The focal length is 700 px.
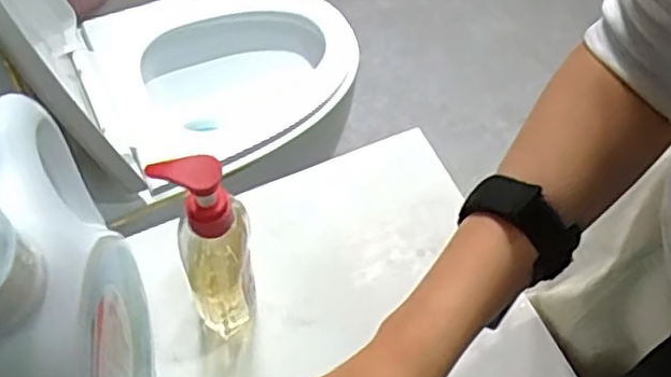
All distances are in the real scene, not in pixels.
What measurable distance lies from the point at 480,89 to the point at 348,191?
1.276 meters

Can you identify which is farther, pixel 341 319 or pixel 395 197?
pixel 395 197

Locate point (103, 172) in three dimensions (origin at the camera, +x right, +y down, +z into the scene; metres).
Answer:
(-0.327, -0.022, 0.990)

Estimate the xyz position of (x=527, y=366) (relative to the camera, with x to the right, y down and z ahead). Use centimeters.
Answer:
(14.2, 13.2, 51.6)

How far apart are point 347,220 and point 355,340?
0.108 meters

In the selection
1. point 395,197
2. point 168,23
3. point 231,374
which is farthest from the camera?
point 168,23

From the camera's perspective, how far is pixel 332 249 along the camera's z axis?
23.36 inches

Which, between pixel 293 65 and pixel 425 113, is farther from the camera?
pixel 425 113

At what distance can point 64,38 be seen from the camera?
1.204 metres

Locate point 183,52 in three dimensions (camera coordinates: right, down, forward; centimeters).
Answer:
(-29.3, -26.3, 134.5)

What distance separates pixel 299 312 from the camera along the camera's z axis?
559 millimetres

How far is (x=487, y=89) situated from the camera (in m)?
1.809

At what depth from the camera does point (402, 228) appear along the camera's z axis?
0.610 m

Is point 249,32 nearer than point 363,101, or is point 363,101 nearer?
point 249,32

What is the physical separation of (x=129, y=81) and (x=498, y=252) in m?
1.078

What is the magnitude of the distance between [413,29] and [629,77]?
5.508 feet

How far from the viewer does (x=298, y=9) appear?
1.261m

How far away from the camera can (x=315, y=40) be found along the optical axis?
129.6cm

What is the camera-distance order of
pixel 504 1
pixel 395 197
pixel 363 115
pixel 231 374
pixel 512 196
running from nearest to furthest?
pixel 512 196
pixel 231 374
pixel 395 197
pixel 363 115
pixel 504 1

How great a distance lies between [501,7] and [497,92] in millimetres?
440

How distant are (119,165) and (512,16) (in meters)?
1.446

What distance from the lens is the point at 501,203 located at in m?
0.358

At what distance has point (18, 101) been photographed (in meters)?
0.379
